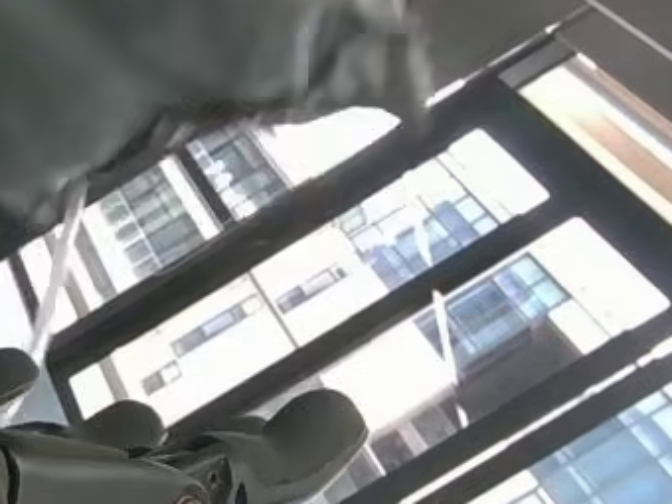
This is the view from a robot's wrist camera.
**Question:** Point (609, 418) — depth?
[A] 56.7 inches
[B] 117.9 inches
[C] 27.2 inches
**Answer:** B

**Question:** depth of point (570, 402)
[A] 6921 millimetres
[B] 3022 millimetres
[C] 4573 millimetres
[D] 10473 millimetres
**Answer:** B

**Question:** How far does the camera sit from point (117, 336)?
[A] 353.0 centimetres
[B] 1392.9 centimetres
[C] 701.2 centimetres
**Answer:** A

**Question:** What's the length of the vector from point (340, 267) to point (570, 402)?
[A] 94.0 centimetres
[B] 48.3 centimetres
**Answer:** A

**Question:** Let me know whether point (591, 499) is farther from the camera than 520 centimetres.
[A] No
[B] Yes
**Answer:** A

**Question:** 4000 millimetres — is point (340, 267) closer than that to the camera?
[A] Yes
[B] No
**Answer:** A

